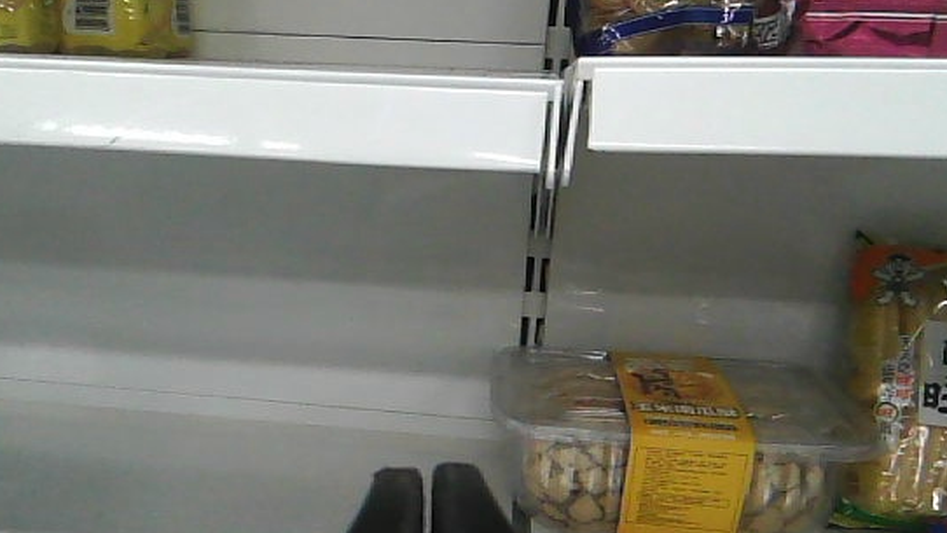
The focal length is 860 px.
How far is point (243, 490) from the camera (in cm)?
63.4
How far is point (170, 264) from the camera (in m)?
0.711
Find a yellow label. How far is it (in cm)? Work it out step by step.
Pixel: (692, 448)
Endpoints: (629, 452), (753, 452)
Apparent size = 753 - 629 = 124 px
True size: about 7.4 cm
Depth = focal length * true size / apparent size = 860 * 7.4 / 124 = 51.3 cm
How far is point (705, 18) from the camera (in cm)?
51.5
